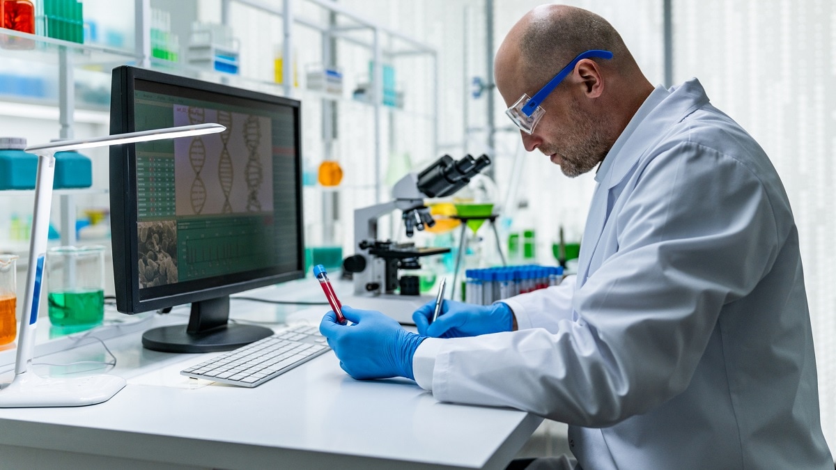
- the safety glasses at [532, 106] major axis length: 16 cm
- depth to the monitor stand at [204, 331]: 161 cm
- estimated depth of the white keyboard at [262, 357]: 145 cm
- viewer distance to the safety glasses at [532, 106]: 151 cm
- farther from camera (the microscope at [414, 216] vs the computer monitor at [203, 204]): the microscope
